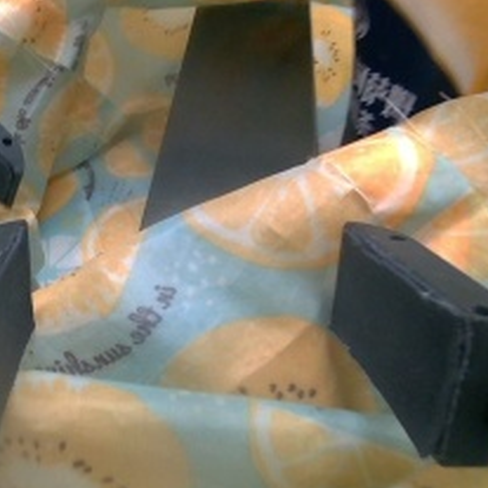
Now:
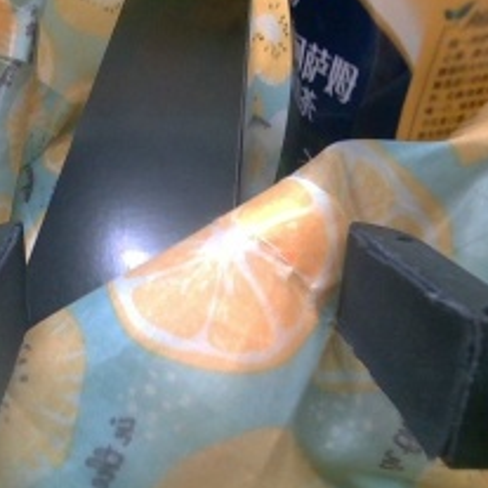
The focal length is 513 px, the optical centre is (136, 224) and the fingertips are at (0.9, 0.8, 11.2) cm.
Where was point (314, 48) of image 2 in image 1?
[375, 76]
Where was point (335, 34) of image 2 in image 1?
[396, 65]
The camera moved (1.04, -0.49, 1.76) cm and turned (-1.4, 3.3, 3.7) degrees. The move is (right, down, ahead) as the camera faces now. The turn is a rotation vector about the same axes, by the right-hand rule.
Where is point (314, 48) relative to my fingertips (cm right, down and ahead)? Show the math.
Match in image 1: (375, 76)
Lens distortion: small
With the camera's turn undone = (375, 76) rotated by (1.4, -3.3, -3.7) degrees = (331, 52)
Parallax in x = 331 - 314 = 17 px
Pixels from centre = 331 - 136 = 195 px
Depth = (focal length * move right - pixels from centre * move ahead) / parallax = (513 * 1.04 - 195 * 1.76) / 17 = (533.52 - 343.2) / 17 = 190.32 / 17 = 11.2 cm
Right of the camera = (x - centre x) * depth / focal length = (314 - 136) * 11.2 / 513 = 3.9 cm
Down from the camera = (y - centre y) * depth / focal length = (48 - 224) * 11.2 / 513 = -3.8 cm
Offset = (right, down, depth) - fingertips = (3.9, -3.8, 11.2) - (0.9, 0.8, 11.2) = (3.0, -4.6, 0.0) cm
Would the fingertips close on that exact spot? no
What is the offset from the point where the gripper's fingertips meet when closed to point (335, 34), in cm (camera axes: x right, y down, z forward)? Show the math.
Match in image 1: (396, 65)
Lens distortion: small
With the camera's turn undone = (396, 65) rotated by (1.4, -3.3, -3.7) degrees = (351, 40)
Parallax in x = 351 - 335 = 16 px
Pixels from centre = 351 - 136 = 215 px
Depth = (focal length * move right - pixels from centre * move ahead) / parallax = (513 * 1.04 - 215 * 1.76) / 16 = (533.52 - 378.4) / 16 = 155.12 / 16 = 9.7 cm
Right of the camera = (x - centre x) * depth / focal length = (335 - 136) * 9.7 / 513 = 3.8 cm
Down from the camera = (y - centre y) * depth / focal length = (34 - 224) * 9.7 / 513 = -3.6 cm
Offset = (right, down, depth) - fingertips = (3.8, -3.6, 9.7) - (0.9, 0.8, 11.2) = (2.9, -4.4, -1.5) cm
Would the fingertips close on that exact spot? no
